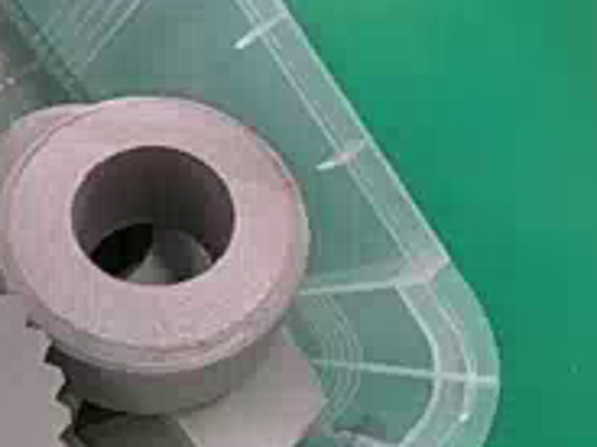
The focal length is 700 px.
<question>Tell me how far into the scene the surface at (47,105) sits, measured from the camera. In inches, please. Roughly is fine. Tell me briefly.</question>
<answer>From where the picture was taken, the surface at (47,105) is about 12 in away.</answer>
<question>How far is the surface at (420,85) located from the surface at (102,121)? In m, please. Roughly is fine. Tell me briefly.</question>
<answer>From the surface at (420,85) to the surface at (102,121) it is 0.28 m.</answer>
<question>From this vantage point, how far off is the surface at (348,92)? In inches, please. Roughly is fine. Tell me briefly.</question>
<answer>The surface at (348,92) sits 17 in from the camera.</answer>
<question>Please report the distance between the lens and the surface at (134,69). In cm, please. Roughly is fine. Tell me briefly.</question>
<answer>The z-distance from the camera to the surface at (134,69) is 28 cm.</answer>
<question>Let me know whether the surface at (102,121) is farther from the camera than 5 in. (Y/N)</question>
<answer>Y</answer>
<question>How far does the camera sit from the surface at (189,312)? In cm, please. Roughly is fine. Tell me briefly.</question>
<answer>The range from the camera to the surface at (189,312) is 20 cm.</answer>
